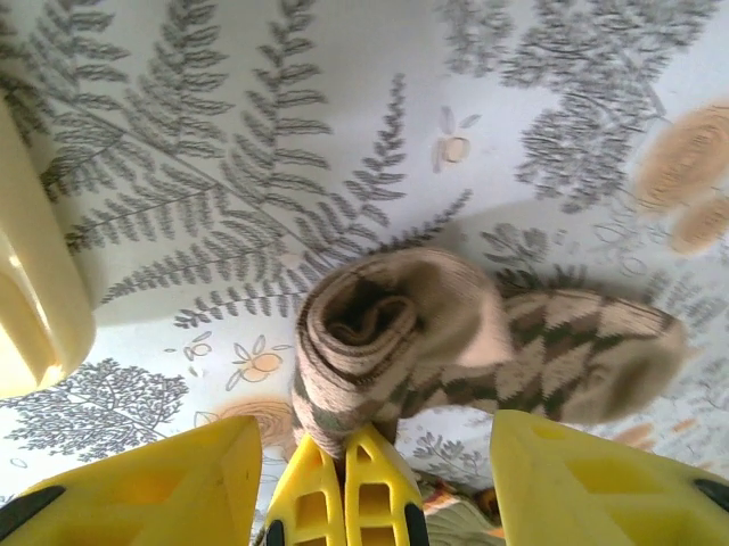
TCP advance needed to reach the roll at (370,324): 4.8 centimeters.
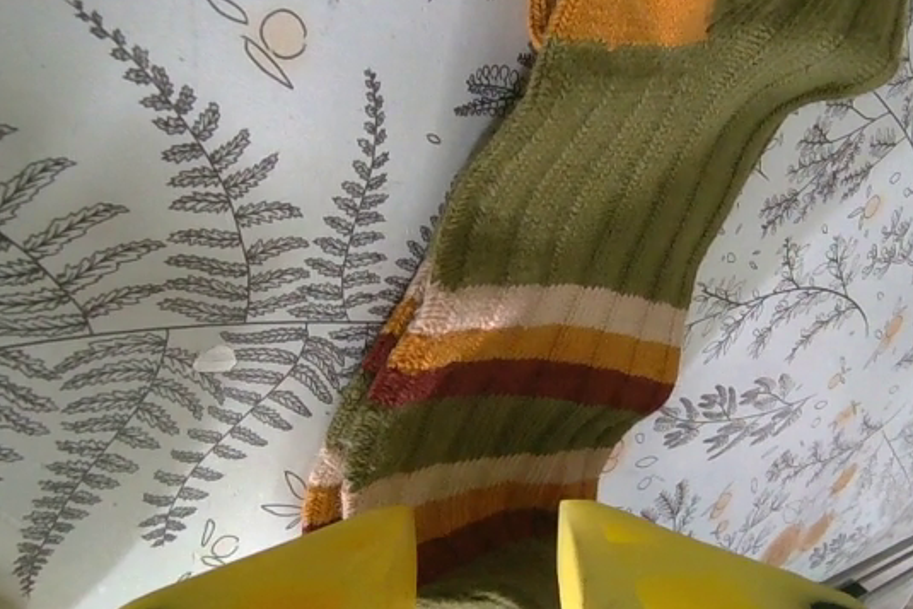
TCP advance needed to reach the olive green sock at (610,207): 7.1 centimeters.
